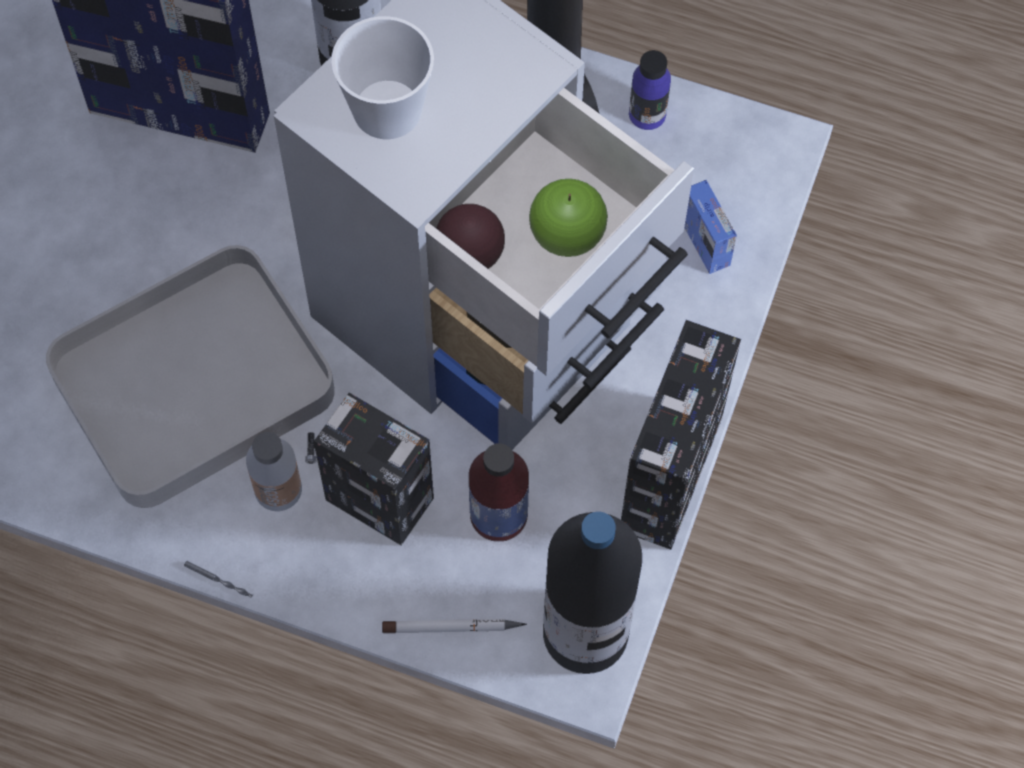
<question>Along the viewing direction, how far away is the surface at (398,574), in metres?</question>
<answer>Approx. 2.22 m</answer>
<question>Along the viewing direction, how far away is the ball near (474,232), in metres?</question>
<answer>Approx. 1.99 m</answer>
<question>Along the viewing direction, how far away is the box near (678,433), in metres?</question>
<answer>Approx. 2.07 m</answer>
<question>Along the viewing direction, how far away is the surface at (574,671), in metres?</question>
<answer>Approx. 2.18 m</answer>
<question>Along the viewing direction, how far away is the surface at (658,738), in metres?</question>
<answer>Approx. 2.78 m</answer>
